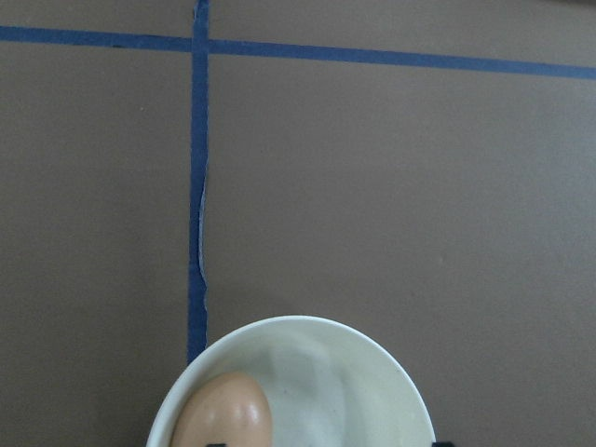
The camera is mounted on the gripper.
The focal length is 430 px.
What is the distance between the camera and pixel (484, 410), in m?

0.242 m or so.

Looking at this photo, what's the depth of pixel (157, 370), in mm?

Around 219 mm.

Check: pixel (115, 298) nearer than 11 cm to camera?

no

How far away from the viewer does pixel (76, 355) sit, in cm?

21.5 cm from the camera.

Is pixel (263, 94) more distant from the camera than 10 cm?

yes

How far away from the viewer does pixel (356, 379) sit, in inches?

8.4 in.

